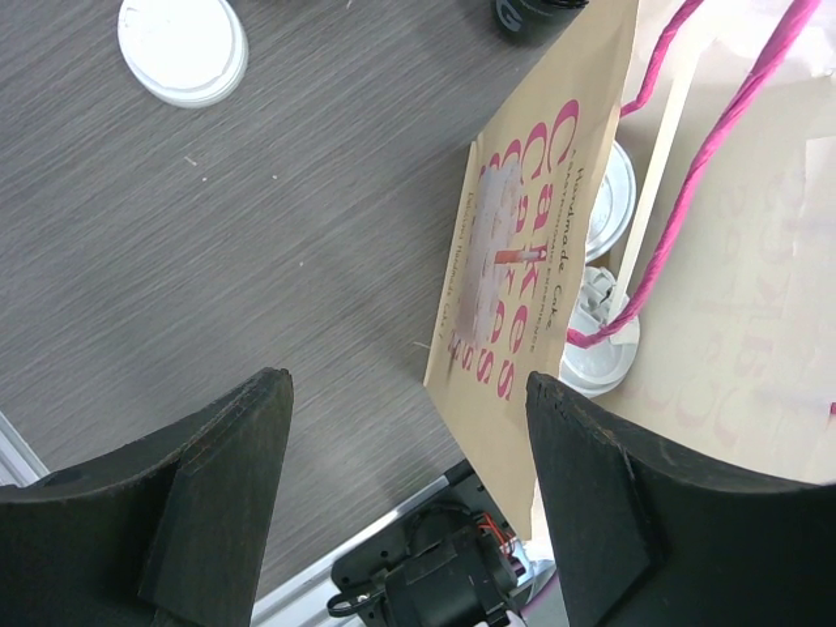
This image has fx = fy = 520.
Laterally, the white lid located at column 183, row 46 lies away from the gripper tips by 16.9cm left.
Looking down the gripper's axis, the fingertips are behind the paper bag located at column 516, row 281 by 8.6cm.
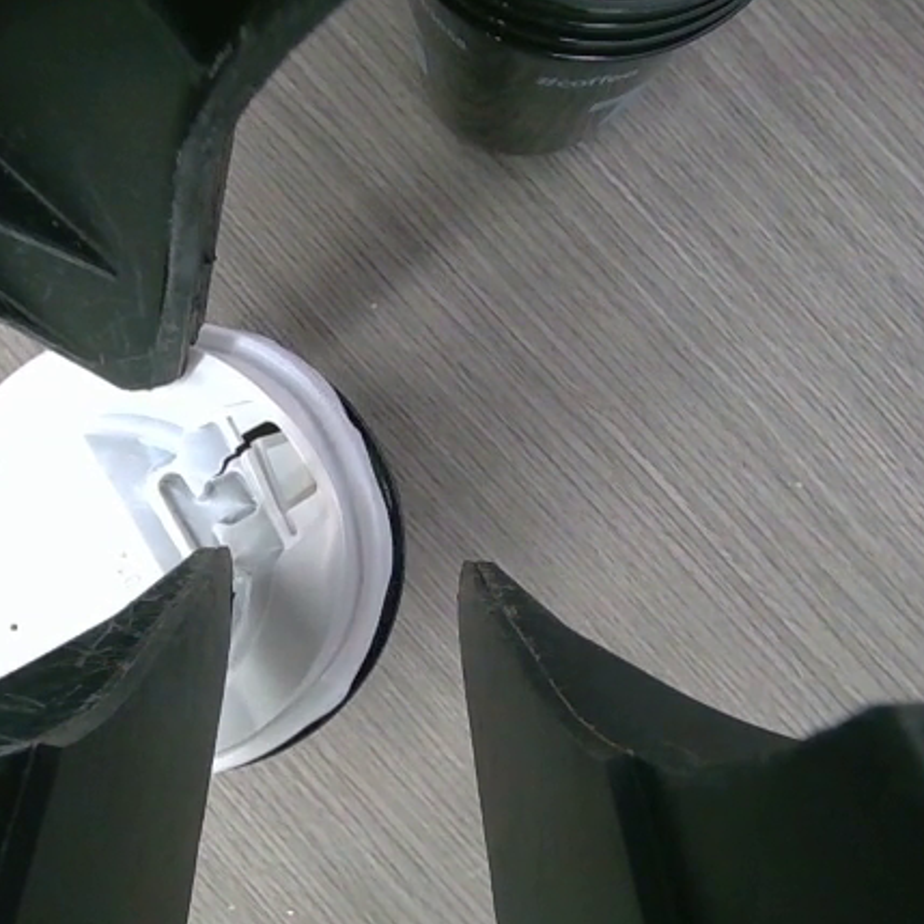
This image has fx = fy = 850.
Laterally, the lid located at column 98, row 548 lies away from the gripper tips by 4.5cm left.
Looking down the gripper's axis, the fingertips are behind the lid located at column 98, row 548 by 0.8cm.
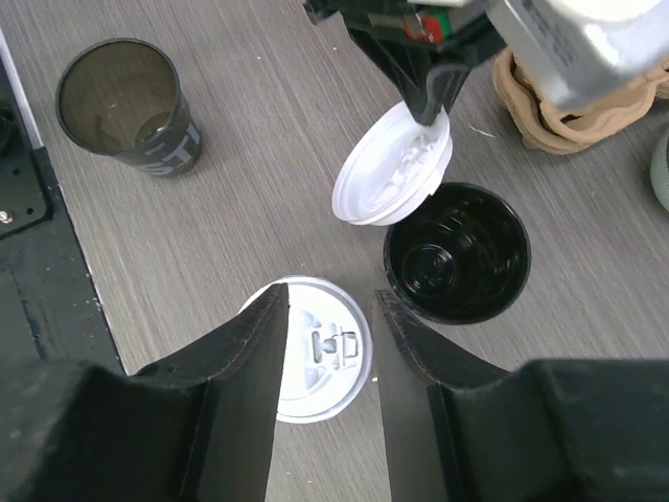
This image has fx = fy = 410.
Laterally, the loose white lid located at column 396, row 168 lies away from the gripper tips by 4.0cm right.
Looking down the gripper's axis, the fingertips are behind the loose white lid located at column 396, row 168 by 12.0cm.
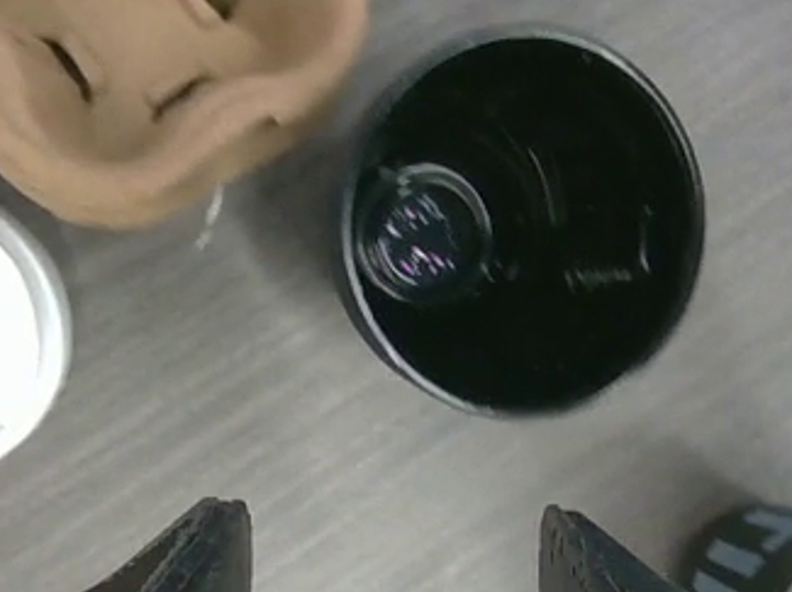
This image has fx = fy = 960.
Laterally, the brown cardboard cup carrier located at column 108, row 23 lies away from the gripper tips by 8.1cm left.
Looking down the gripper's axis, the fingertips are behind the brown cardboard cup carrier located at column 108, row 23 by 17.1cm.
